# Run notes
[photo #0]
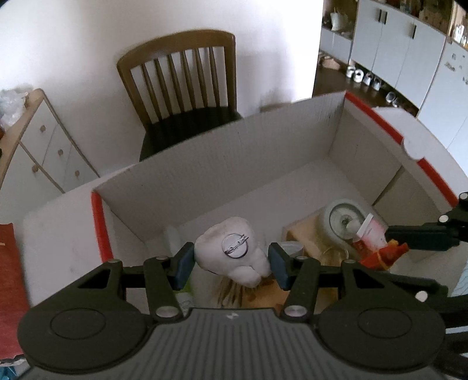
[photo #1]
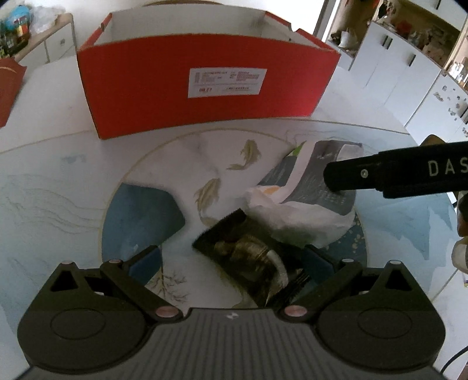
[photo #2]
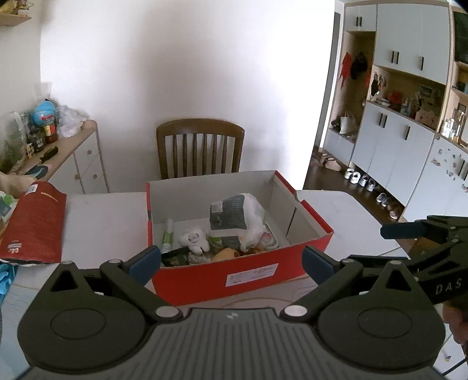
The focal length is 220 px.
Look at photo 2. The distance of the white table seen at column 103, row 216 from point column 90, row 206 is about 6.5 centimeters.
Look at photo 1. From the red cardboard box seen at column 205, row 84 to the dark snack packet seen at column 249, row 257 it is 16.5 centimeters.
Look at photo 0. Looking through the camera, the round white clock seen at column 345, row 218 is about 19.3 centimeters away.
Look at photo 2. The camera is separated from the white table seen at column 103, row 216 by 46.0 centimeters.
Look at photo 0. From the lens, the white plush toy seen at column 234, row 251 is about 14.1 centimeters away.
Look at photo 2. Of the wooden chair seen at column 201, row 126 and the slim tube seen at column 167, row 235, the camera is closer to the slim tube.
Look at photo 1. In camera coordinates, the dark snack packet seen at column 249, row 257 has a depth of 14.1 centimeters.
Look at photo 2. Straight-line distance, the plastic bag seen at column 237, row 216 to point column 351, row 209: 40.2 centimeters.
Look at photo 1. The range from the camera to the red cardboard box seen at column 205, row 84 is 19.8 centimeters.
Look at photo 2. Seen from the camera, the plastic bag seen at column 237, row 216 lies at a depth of 35.7 centimeters.
